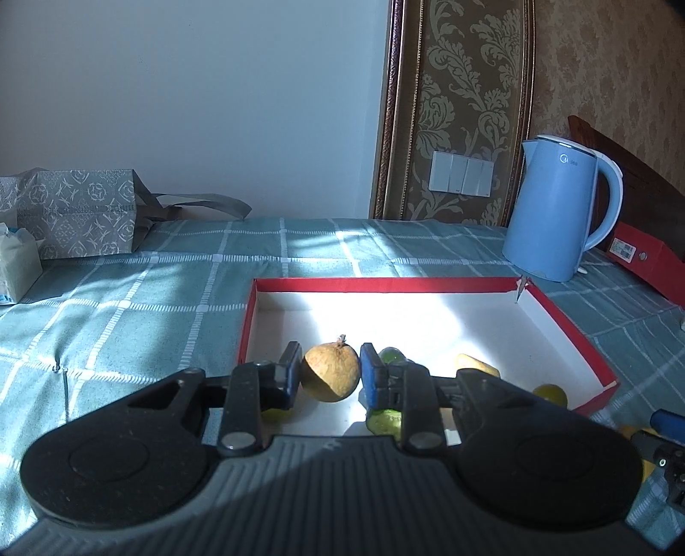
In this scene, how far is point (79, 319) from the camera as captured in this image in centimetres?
25.3

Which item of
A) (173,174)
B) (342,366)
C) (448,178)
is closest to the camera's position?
(342,366)

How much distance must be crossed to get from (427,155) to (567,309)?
43.0 centimetres

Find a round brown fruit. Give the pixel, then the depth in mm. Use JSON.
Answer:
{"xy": [331, 373], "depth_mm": 131}

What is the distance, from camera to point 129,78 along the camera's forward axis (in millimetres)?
497

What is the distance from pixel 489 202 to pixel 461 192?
9.8 cm

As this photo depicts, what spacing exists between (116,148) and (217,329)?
573 millimetres

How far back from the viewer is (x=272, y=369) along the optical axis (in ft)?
0.341

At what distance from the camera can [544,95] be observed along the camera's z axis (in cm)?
65.8

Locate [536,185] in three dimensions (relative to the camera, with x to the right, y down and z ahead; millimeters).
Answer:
(334, -140, 431)

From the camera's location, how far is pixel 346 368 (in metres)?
0.133

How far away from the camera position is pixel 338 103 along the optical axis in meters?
0.594

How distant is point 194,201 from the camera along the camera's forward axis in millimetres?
557

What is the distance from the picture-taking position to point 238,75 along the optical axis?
0.543m

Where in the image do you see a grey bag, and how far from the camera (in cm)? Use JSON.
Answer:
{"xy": [81, 214], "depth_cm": 35.0}

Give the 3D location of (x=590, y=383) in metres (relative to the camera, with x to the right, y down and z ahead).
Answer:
(0.248, 0.108, 0.216)

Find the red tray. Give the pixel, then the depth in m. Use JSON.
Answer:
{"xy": [381, 283], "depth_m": 0.321}

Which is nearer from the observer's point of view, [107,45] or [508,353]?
[508,353]

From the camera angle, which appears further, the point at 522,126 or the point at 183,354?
the point at 522,126

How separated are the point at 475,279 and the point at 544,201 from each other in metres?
0.234
